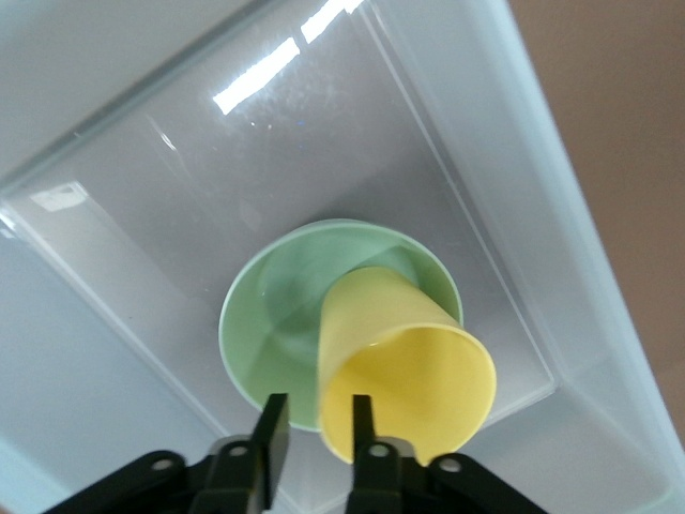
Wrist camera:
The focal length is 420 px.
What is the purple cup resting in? The cup is yellow, not purple.
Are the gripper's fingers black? Yes, the gripper's fingers are black.
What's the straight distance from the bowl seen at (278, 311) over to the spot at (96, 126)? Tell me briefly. Just about 129 mm.
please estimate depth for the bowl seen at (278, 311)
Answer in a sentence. The depth is 234 mm.
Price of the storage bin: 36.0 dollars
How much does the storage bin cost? 36.0 dollars
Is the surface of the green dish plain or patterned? Plain
